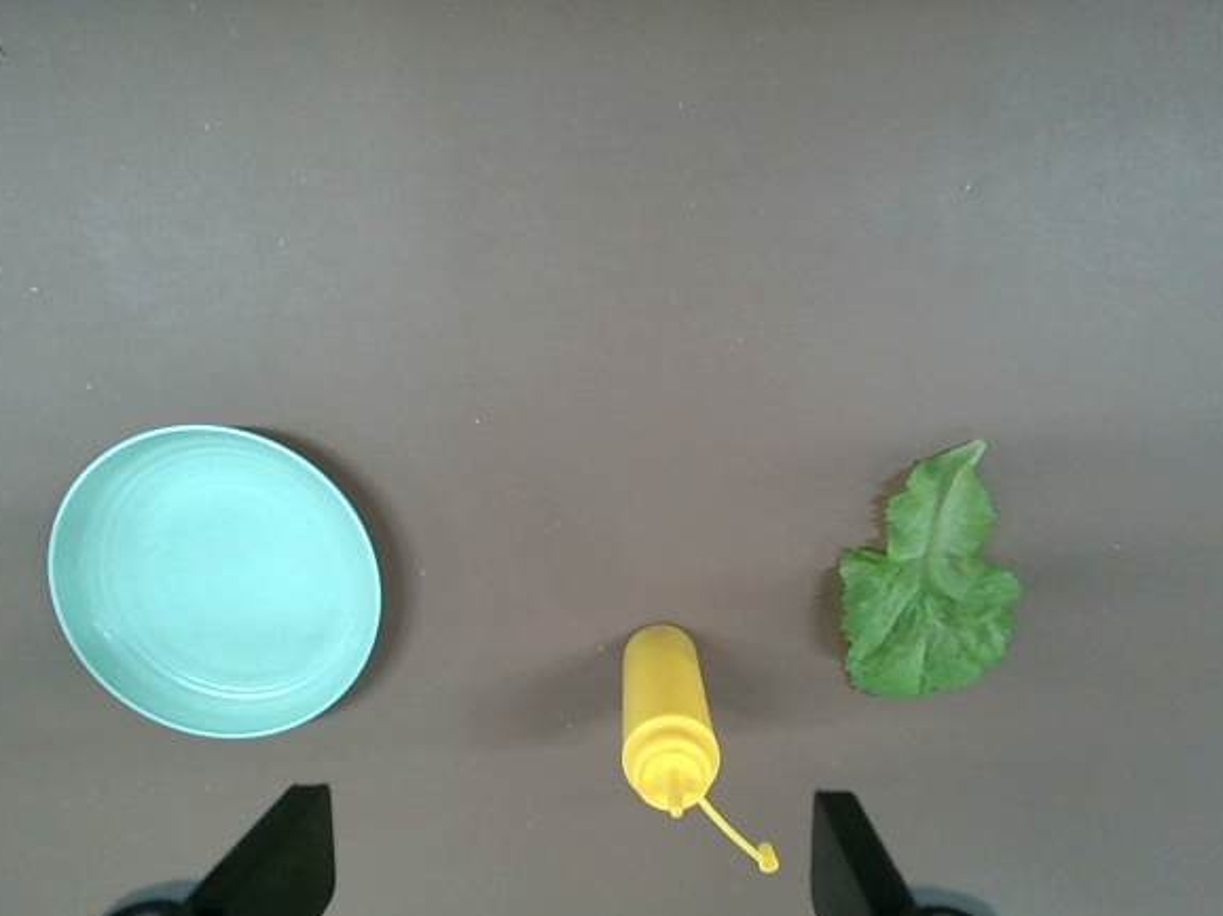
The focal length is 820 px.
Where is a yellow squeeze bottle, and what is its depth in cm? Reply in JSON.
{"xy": [673, 756], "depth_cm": 37.9}
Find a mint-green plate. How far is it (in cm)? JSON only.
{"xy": [212, 561], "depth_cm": 50.8}
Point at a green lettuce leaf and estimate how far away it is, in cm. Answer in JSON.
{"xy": [927, 625], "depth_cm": 51.8}
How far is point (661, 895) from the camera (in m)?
0.572
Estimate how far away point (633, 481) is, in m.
0.505
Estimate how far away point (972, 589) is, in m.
0.497
